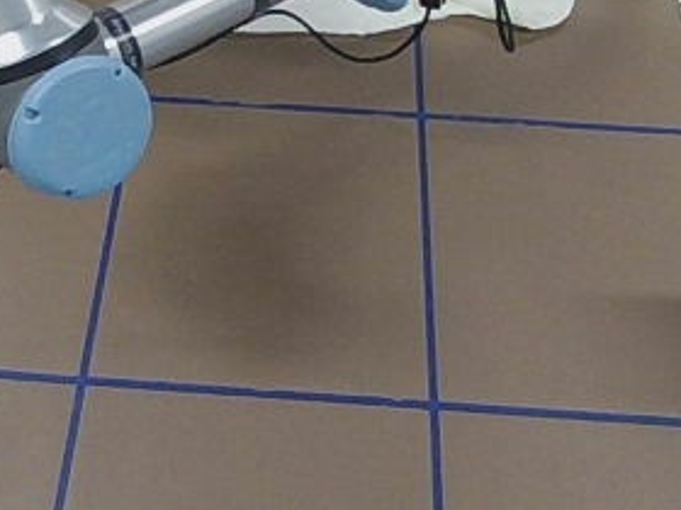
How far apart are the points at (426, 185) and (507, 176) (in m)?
0.109
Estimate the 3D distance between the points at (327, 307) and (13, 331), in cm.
37.2
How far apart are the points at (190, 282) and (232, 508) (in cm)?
26.4
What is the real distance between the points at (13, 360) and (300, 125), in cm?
47.8
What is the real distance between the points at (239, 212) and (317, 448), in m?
0.309
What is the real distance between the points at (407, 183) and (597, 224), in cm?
24.4
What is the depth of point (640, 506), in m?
0.949
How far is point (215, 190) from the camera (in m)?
1.170
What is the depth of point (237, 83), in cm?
127.4
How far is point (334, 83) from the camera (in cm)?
127.4
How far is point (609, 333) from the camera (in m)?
1.060
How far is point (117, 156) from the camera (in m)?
0.716
